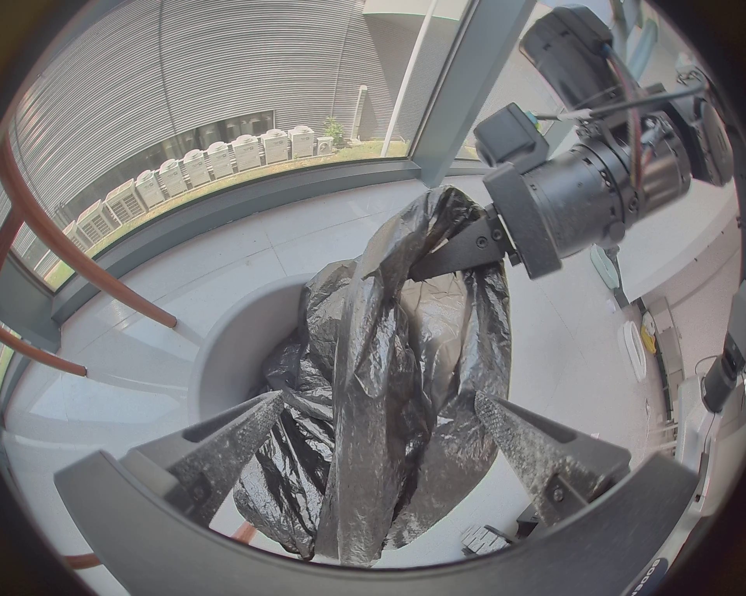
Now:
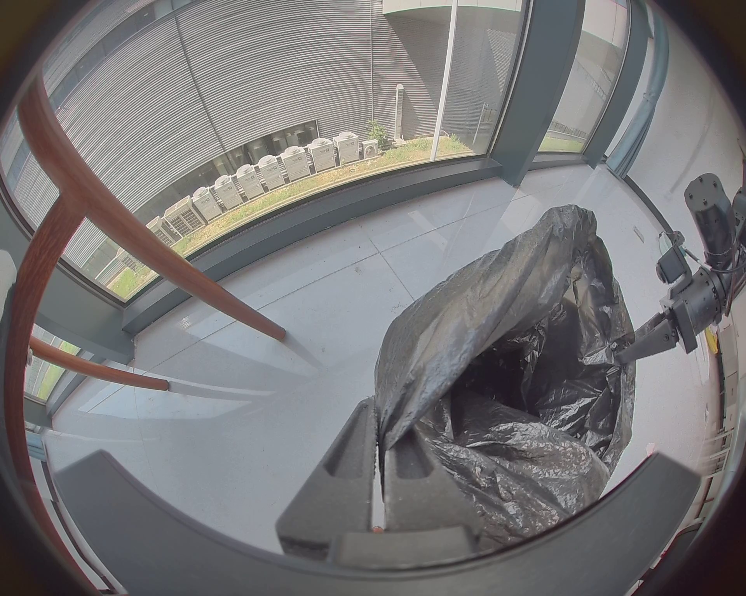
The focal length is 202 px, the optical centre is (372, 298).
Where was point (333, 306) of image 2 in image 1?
[220, 296]
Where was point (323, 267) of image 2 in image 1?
[218, 259]
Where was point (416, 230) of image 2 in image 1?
[313, 226]
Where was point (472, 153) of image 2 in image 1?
[391, 155]
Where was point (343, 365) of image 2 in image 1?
hidden
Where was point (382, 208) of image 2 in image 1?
[286, 205]
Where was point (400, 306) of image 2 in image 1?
hidden
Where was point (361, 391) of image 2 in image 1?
hidden
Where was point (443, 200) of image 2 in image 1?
[349, 199]
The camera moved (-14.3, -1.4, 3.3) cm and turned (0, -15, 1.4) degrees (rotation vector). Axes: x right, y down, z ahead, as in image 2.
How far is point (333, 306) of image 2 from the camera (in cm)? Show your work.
Same point in image 1: (220, 296)
Lens distortion: too large to triangulate
Depth ≈ 42.2 cm
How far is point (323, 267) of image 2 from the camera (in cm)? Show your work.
Same point in image 1: (218, 259)
Lens distortion: too large to triangulate
Depth ≈ 46.7 cm
